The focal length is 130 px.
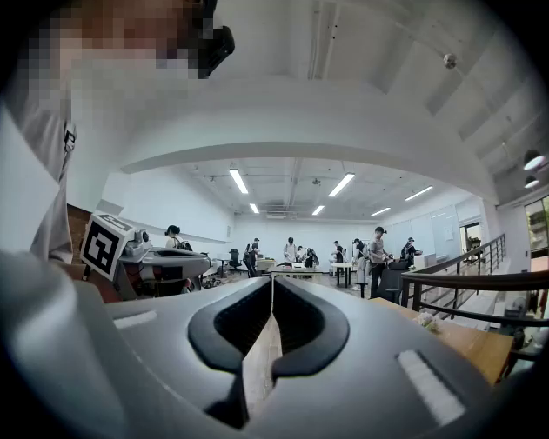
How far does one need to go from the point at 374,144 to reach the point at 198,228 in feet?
16.252

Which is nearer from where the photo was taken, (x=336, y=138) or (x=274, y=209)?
(x=336, y=138)

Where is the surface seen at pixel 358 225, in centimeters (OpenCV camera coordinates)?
(410.0, 31.5, 582.8)

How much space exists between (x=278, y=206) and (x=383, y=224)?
18.115 ft

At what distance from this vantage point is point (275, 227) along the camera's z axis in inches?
237.15

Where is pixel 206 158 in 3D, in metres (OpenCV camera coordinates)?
(-0.778, -0.696, 1.324)

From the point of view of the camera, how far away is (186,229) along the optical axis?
359.4 centimetres

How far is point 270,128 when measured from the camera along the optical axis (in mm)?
1119

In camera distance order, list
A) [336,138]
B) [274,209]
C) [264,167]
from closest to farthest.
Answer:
[336,138], [264,167], [274,209]

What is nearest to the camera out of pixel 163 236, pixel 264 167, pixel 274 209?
pixel 163 236

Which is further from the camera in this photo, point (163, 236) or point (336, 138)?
point (163, 236)

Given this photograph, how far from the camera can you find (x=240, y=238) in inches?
237.10

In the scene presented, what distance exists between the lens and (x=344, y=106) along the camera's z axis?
1166 millimetres

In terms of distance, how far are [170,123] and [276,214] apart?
499.7 cm

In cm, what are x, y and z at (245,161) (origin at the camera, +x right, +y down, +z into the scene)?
(-80.8, -163.9, 345.9)

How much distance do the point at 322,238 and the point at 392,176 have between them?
3.884m

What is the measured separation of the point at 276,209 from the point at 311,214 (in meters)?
1.633

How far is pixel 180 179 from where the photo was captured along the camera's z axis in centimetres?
322.2

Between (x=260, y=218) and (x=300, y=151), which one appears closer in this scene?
(x=300, y=151)

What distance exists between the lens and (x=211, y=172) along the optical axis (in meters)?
3.862

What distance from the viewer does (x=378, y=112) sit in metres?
1.158

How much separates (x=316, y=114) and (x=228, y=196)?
16.383ft

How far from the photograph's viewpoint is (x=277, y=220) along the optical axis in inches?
239.78
